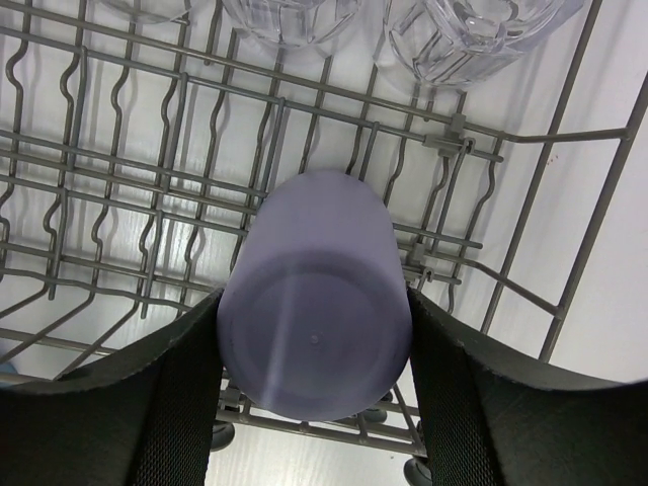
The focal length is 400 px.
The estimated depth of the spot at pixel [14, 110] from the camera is 23.6 cm.
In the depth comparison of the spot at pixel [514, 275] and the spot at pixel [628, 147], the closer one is the spot at pixel [628, 147].
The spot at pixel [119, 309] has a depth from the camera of 26.6 cm.
